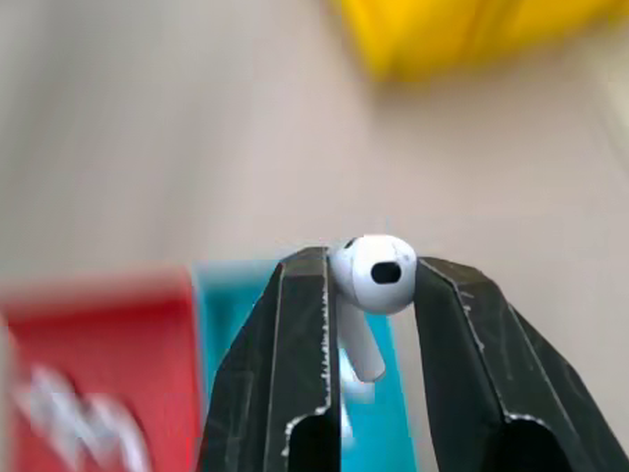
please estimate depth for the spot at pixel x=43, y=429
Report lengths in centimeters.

Maybe 19.5 cm.

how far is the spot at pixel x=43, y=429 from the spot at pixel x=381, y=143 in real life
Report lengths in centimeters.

Around 17.5 cm.

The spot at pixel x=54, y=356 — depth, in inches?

Roughly 8.0 in from the viewpoint.

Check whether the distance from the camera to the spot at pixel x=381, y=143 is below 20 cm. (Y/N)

N

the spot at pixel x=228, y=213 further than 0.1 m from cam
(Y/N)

Y

